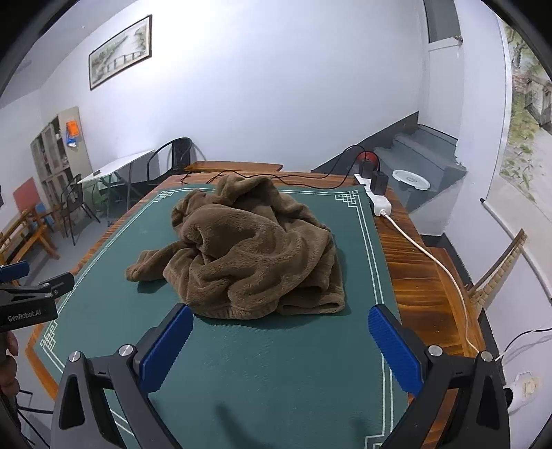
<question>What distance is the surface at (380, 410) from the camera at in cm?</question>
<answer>19.7cm</answer>
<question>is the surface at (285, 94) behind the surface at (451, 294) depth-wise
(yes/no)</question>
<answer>Yes</answer>
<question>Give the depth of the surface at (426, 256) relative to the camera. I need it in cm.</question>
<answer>42.4cm</answer>
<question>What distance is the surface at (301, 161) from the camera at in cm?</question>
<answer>202.9cm</answer>
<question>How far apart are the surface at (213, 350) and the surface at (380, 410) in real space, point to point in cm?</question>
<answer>26.0cm</answer>
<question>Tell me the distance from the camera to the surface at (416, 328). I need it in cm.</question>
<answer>29.2cm</answer>
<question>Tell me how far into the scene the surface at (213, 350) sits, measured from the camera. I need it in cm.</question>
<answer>28.4cm</answer>
